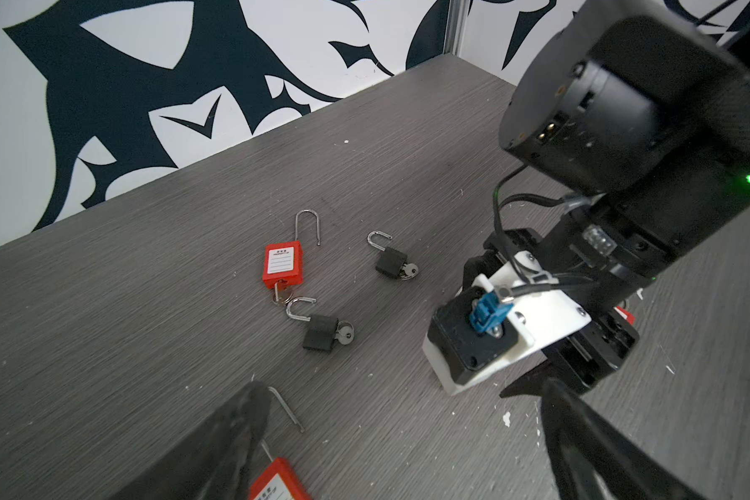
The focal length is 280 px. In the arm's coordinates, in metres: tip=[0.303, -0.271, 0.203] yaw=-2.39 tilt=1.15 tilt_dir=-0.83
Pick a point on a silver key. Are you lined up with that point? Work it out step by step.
Silver key: pixel (344, 335)
Spot straight below the gripper: (391, 450)
Gap right in the image ≈ -0.050 m
Gap up in the image ≈ 0.090 m
Image right, in the arm's axes = (cos(yaw), sin(yaw)) = (cos(-2.39), sin(-2.39)) = (-0.731, -0.683)
Image up, in the arm's axes = (-sin(yaw), cos(yaw)) = (0.683, -0.731)
Move = gap right × image right + gap up × image up = -0.050 × (-0.731, -0.683) + 0.090 × (0.683, -0.731) = (0.098, -0.032) m
Goal = tip + move = (0.303, -0.271) + (0.098, -0.032) = (0.401, -0.303) m
Distance to move = √(0.098² + (-0.032)²) = 0.103 m
Lined up (within 0.02 m)? 0.103 ≥ 0.02, so no
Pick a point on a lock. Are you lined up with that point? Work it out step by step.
Lock: pixel (391, 265)
Spot straight below the gripper: (391, 450)
Gap right in the image ≈ -0.001 m
Gap up in the image ≈ 0.167 m
Image right, in the arm's axes = (cos(yaw), sin(yaw)) = (cos(-2.39), sin(-2.39)) = (-0.731, -0.683)
Image up, in the arm's axes = (-sin(yaw), cos(yaw)) = (0.683, -0.731)
Move = gap right × image right + gap up × image up = -0.001 × (-0.731, -0.683) + 0.167 × (0.683, -0.731) = (0.115, -0.121) m
Goal = tip + move = (0.303, -0.271) + (0.115, -0.121) = (0.418, -0.392) m
Distance to move = √(0.115² + (-0.121)²) = 0.167 m
Lined up (within 0.02 m)? 0.167 ≥ 0.02, so no
